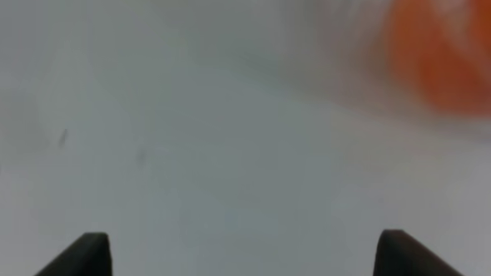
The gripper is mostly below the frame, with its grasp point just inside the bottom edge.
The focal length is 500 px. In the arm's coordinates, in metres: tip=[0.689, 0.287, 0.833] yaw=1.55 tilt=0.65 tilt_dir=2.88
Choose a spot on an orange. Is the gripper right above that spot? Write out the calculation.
Orange: at (440, 42)
Spot straight below the gripper: (223, 267)
Gap right in the picture ≈ 0.076 m
Gap up in the picture ≈ 0.076 m
Picture right, in the arm's axes = (cos(yaw), sin(yaw)) = (cos(1.55), sin(1.55)) = (0.021, 1.000)
Picture up, in the arm's axes = (-sin(yaw), cos(yaw)) = (-1.000, 0.021)
Move = gap right × picture right + gap up × picture up = 0.076 × (0.021, 1.000) + 0.076 × (-1.000, 0.021) = (-0.074, 0.078) m
Target = tip + move = (0.689, 0.287) + (-0.074, 0.078) = (0.615, 0.365) m
Length of the move = √((-0.074)² + 0.078²) = 0.108 m
Lined up (within 0.02 m)? 0.108 ≥ 0.02, so no
